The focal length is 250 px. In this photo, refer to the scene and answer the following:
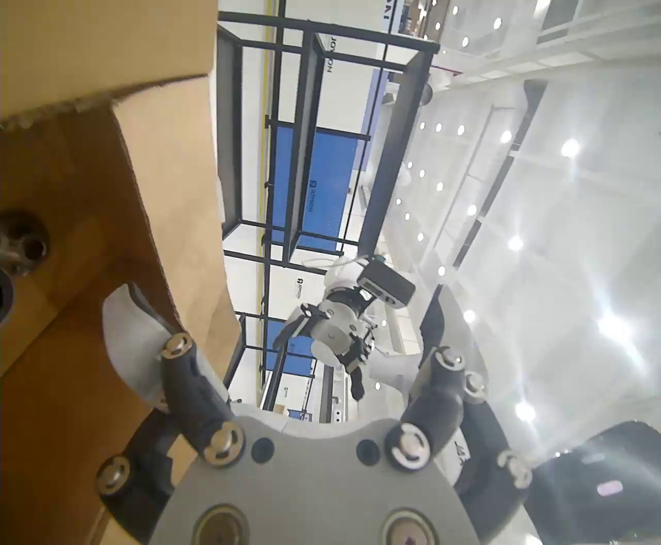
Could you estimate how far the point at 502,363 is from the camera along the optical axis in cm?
397.9

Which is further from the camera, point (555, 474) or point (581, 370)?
point (581, 370)

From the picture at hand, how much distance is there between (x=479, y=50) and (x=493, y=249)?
3467mm

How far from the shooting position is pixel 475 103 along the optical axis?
15.194 feet

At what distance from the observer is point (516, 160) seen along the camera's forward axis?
4055 mm

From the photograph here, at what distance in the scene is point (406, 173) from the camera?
20.138 feet

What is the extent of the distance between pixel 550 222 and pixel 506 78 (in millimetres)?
2793

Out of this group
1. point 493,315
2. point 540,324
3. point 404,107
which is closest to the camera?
point 404,107

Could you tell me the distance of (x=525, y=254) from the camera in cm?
379.8

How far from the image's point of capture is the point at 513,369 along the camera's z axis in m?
3.82

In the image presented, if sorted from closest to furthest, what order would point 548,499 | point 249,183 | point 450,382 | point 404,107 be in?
1. point 450,382
2. point 548,499
3. point 404,107
4. point 249,183

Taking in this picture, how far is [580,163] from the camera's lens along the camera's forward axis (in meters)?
3.17

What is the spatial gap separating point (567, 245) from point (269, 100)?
4.41 m

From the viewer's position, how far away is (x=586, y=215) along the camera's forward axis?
311.0cm

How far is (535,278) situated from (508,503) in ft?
16.19

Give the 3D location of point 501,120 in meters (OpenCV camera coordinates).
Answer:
(3.347, -2.825, 4.212)

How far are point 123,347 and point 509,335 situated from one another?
16.824ft

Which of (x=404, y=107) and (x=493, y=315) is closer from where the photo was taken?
(x=404, y=107)

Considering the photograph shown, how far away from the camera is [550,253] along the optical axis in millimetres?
3501

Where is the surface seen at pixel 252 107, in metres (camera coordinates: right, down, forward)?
(-0.617, -1.662, 2.355)

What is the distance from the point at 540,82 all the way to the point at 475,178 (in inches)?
68.44

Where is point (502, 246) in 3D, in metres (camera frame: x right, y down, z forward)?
(3.214, -0.523, 4.152)

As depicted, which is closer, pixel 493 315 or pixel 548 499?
pixel 548 499
